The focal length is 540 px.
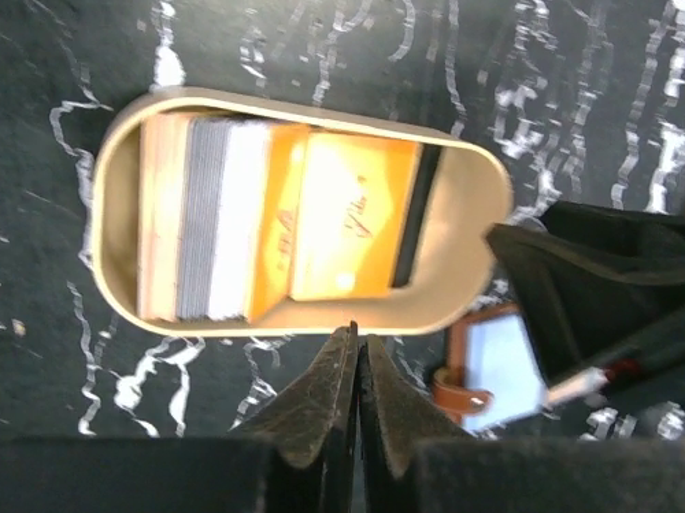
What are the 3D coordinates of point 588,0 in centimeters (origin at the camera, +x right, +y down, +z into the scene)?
(13.3, -13.8, 28.4)

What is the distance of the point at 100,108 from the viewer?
22.7 centimetres

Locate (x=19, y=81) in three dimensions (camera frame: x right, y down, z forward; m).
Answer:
(-0.126, -0.069, 0.214)

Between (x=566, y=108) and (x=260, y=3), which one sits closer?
(x=260, y=3)

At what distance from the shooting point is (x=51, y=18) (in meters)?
0.209

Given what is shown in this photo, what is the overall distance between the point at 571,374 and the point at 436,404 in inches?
5.99

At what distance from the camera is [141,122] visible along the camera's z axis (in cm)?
19.5

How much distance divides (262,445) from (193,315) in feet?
0.659

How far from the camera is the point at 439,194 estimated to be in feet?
0.969

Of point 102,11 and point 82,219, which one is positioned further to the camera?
point 82,219

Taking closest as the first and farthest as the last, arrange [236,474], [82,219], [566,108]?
[236,474] → [82,219] → [566,108]

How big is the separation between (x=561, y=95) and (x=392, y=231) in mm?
130

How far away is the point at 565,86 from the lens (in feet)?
0.990

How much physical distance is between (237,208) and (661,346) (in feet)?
0.539

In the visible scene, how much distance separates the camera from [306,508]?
50 mm

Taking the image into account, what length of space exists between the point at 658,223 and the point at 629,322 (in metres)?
0.062

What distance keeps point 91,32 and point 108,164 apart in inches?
2.36

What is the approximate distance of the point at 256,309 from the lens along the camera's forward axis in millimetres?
246

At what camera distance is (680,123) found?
1.130ft

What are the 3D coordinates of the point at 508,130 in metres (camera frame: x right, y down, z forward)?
(0.094, -0.071, 0.301)

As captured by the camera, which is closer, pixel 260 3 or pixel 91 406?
pixel 260 3

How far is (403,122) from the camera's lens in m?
0.277

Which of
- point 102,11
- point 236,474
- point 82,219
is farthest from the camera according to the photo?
point 82,219
